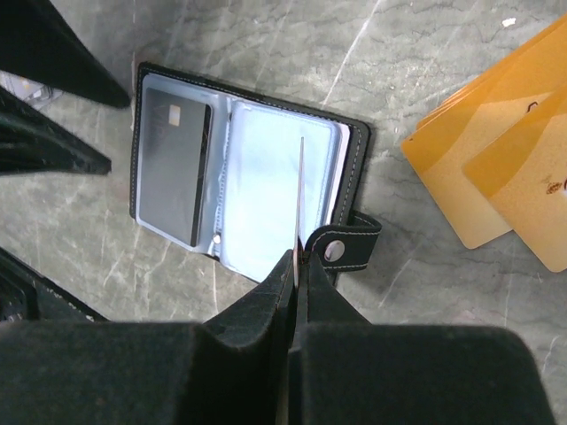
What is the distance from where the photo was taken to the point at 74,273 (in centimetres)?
35.7

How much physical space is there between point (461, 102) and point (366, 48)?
48mm

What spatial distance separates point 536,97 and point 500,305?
8.5 centimetres

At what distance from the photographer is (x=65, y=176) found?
0.330 m

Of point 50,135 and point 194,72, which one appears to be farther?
point 194,72

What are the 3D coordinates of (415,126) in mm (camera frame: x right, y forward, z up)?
(56, 160, 37)

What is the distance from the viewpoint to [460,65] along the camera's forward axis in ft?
0.474

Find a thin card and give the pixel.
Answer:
(300,199)

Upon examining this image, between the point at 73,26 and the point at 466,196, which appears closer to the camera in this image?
the point at 466,196

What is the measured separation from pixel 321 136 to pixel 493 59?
0.251 ft

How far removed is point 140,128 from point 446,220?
7.45 inches

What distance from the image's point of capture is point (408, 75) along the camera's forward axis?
157 millimetres

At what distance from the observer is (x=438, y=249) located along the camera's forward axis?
0.165 m

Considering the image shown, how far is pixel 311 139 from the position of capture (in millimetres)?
180

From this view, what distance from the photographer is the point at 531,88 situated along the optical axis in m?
0.130

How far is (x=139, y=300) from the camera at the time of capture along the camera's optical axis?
0.307 meters

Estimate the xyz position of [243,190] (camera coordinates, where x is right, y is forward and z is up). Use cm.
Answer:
(-2.1, 20.8, 1.2)
